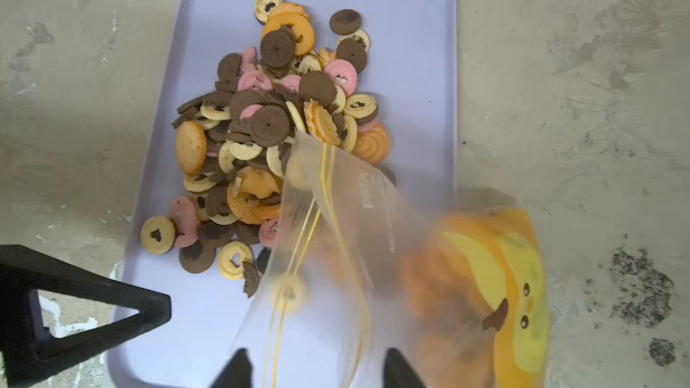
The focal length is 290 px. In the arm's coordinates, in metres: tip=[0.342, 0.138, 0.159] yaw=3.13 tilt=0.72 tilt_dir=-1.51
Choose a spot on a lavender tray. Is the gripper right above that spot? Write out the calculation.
Lavender tray: pixel (419, 33)
Spot straight below the gripper: (327, 315)
Offset right in the image ≈ 0.087 m
Offset up in the image ≈ 0.240 m
Image right, in the arm's axes = (cos(yaw), sin(yaw)) = (cos(3.13), sin(3.13)) = (-1.000, 0.012)
Image up, in the arm's axes = (-sin(yaw), cos(yaw)) = (-0.012, -1.000)
Move = offset right × image right + offset up × image up = 0.087 × (-1.000, 0.012) + 0.240 × (-0.012, -1.000) = (-0.090, -0.239) m
New position = tip + move = (0.342, 0.138) + (-0.090, -0.239) = (0.252, -0.101) m
Distance to move = √((-0.090)² + (-0.239)²) = 0.255 m
Lined up (within 0.02 m)? 0.255 ≥ 0.02, so no
